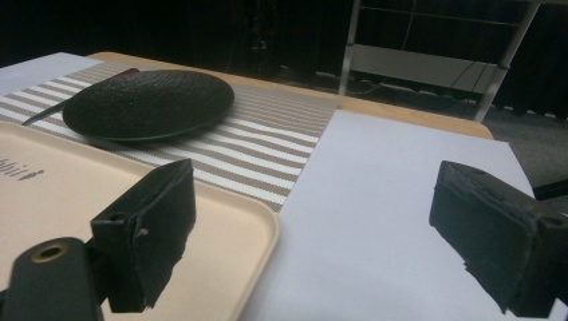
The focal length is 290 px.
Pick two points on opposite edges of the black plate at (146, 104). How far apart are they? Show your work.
Physical size: about 20.4 cm
Opposite edges: (63, 112), (233, 98)
Size in the image = sqrt((233 - 63)^2 + (112 - 98)^2) = 171 px
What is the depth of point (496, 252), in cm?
6.9
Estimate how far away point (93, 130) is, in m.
0.324
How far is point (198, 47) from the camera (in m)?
1.580
